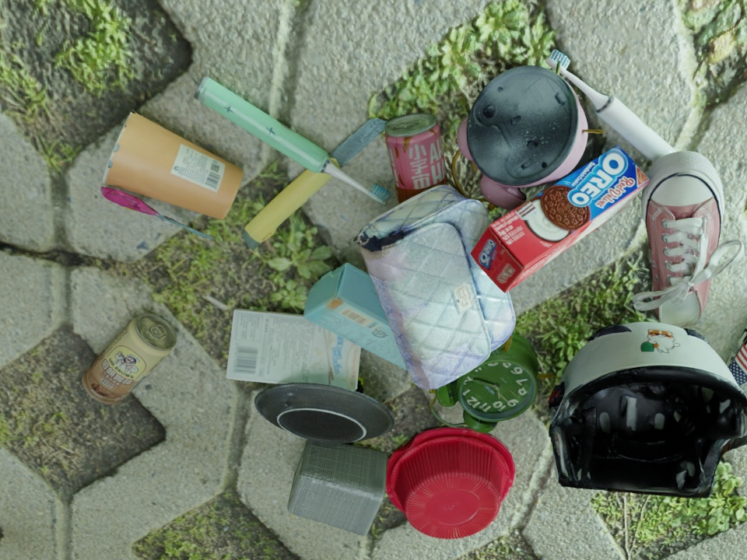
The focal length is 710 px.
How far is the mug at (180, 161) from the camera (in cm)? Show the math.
Edges: (114, 146), (235, 196)
True size parallel to the image plane ≈ 13.5 cm
Size in the image = √((235 - 114)² + (196 - 146)²) = 131 px
Depth = focal length · true size / size in the image = 710 · 13.5 / 131 = 73.2 cm
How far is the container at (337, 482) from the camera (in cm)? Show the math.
Edges: (295, 470), (383, 497)
True size parallel to the image plane ≈ 12.5 cm
Size in the image = √((383 - 295)² + (497 - 470)²) = 92 px
Depth = focal length · true size / size in the image = 710 · 12.5 / 92 = 96.5 cm
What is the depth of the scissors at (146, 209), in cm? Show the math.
Edges: (101, 190), (213, 238)
True size parallel to the image plane ≈ 12.8 cm
Size in the image = √((213 - 101)² + (238 - 190)²) = 122 px
Depth = focal length · true size / size in the image = 710 · 12.8 / 122 = 74.5 cm
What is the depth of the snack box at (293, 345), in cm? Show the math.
Edges: (229, 344), (360, 357)
True size parallel to the image plane ≈ 15.9 cm
Size in the image = √((360 - 229)² + (357 - 344)²) = 132 px
Depth = focal length · true size / size in the image = 710 · 15.9 / 132 = 85.5 cm
